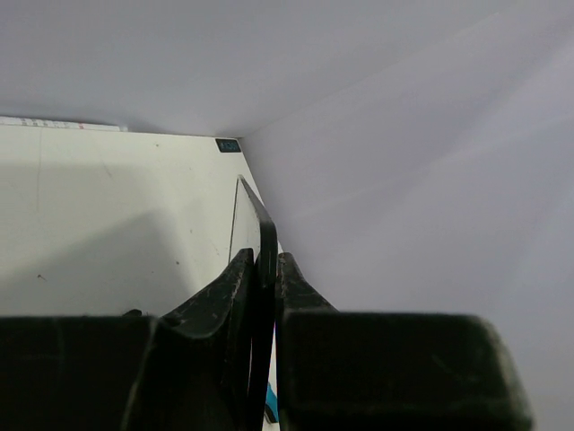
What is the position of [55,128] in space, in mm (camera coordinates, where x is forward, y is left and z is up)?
(429, 277, 111)

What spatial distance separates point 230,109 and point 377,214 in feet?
1.41

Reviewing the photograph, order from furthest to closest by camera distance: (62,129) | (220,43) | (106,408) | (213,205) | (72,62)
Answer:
(213,205), (62,129), (220,43), (72,62), (106,408)

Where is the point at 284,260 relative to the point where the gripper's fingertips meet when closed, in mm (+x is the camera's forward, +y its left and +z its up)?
(-20, -7, 1)

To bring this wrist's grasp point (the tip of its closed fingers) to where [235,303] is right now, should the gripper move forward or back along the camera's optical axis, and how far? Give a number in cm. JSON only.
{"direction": "back", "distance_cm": 6.1}

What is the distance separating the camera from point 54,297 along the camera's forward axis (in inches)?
14.16

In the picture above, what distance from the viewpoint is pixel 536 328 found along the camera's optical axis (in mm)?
779

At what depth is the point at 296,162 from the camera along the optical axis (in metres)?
0.91

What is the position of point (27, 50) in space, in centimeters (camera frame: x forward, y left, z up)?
(29.7, 21.6, 14.3)

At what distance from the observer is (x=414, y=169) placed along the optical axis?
811mm

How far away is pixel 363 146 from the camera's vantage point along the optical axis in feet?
2.76

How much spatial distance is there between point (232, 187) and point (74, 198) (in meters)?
0.40

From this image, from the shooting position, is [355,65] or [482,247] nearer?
[355,65]

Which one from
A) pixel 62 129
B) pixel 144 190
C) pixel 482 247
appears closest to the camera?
pixel 62 129

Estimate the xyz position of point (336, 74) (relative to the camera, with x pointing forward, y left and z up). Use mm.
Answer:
(709, -114, 291)

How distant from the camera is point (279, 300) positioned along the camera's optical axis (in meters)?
0.09

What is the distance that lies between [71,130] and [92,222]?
0.12 metres

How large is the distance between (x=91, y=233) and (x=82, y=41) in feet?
0.71

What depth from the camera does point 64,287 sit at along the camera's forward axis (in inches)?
14.64

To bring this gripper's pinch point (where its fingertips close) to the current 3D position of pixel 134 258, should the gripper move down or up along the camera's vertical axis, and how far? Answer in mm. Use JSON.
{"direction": "down", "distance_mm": 36}

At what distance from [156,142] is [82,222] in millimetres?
226

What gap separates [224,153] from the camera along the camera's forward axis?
0.81 m

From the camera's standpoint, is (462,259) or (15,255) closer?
(15,255)

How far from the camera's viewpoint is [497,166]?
748mm

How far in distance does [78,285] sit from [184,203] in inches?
9.86

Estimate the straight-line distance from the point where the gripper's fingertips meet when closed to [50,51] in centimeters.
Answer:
30.4

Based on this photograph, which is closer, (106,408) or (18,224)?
(106,408)
